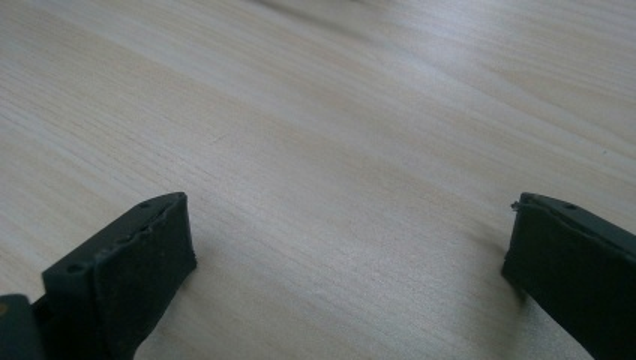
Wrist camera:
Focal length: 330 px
**Question:** Find out if the point at <507, 171> is farther than 0.075m from the camera
A) No
B) Yes
**Answer:** B

**Question:** Find out if the point at <152, 36> is farther than 0.2m from the camera
A) Yes
B) No
**Answer:** B

**Question:** Find out if the point at <627, 221> is farther than 0.05m from the camera
A) Yes
B) No
**Answer:** A

**Question:** Find out if the point at <90, 288> is farther than 0.07m from the camera
A) No
B) Yes
**Answer:** A

**Question:** Find out if the point at <285, 125> is farther than 0.056m from the camera
A) No
B) Yes
**Answer:** B

**Question:** Find out if the point at <290, 35> is farther than 0.23m from the camera
A) Yes
B) No
**Answer:** B

**Question:** what is distance of the point at <591, 336> to the camera
A) 0.062m
B) 0.115m
**Answer:** A

**Question:** Judging from the image, how far is the point at <627, 221> from the point at <591, 336>?
A) 0.064m
B) 0.119m
**Answer:** A

